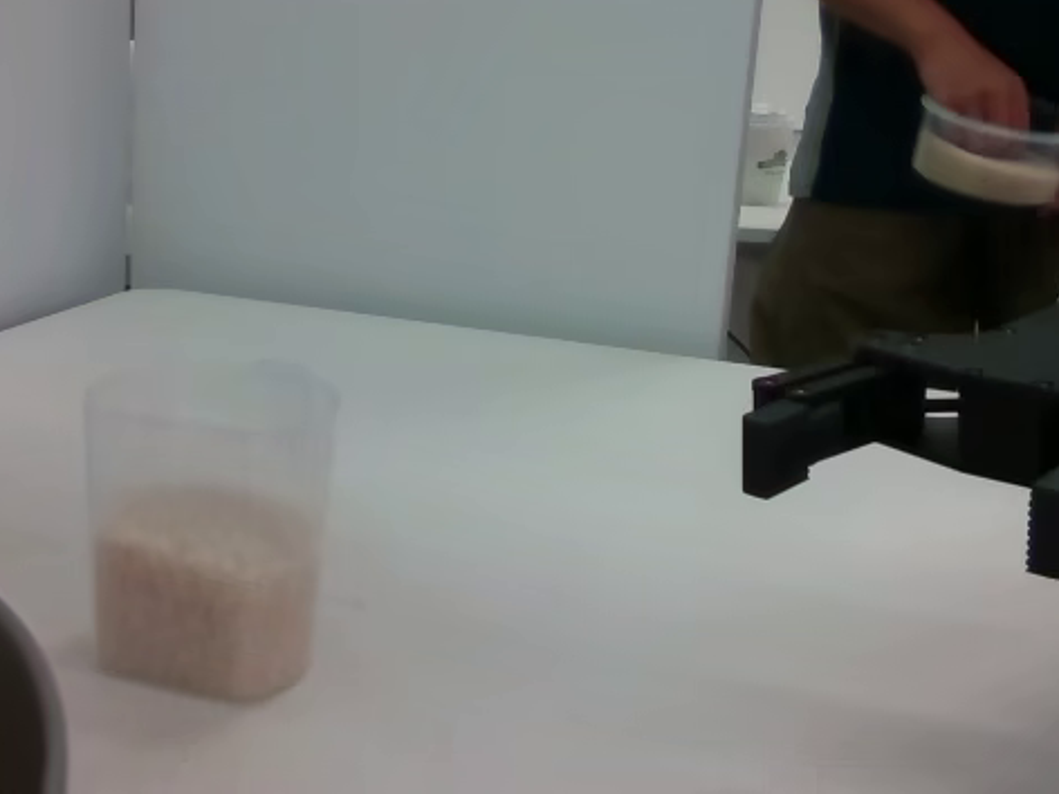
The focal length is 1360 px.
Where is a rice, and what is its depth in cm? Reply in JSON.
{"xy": [207, 586], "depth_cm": 36.2}
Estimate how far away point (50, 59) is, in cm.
80.2
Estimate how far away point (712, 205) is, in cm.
78.5
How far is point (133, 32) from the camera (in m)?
0.893
